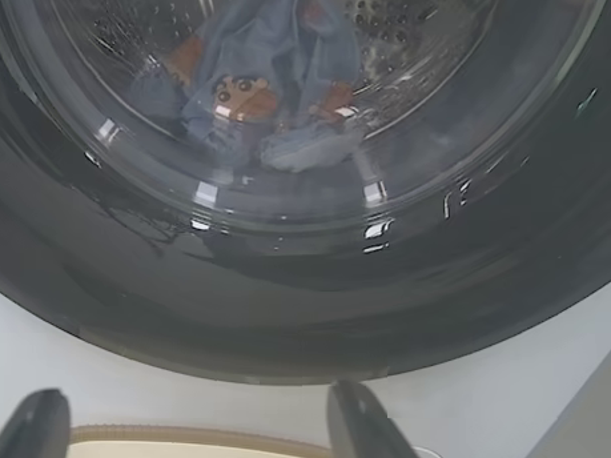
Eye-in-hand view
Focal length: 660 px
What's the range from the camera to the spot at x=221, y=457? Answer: The spot at x=221, y=457 is at a depth of 45.3 cm.
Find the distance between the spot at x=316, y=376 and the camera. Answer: From where the picture was taken, the spot at x=316, y=376 is about 38.9 cm away.
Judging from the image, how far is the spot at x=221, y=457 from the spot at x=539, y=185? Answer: The segment joining the spot at x=221, y=457 and the spot at x=539, y=185 has a length of 27.7 cm.
